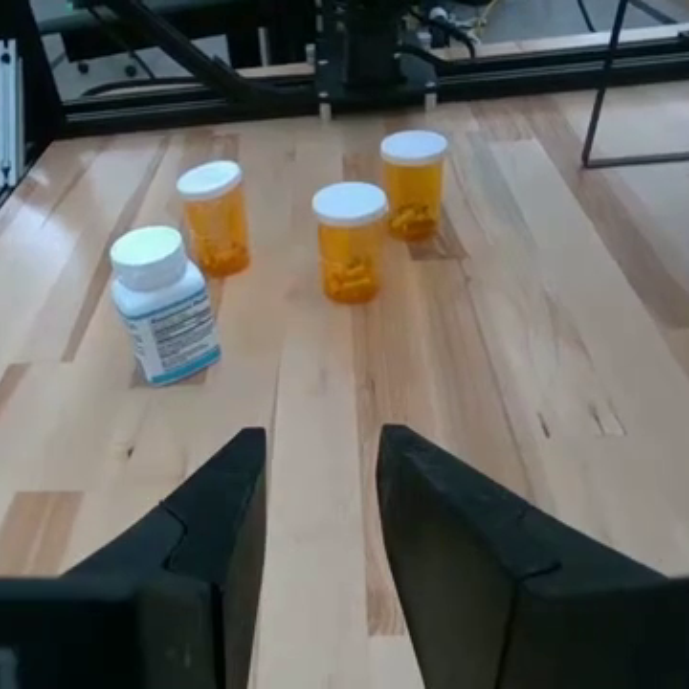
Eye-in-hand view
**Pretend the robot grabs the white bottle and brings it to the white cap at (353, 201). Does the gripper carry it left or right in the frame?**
right

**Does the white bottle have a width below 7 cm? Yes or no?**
yes

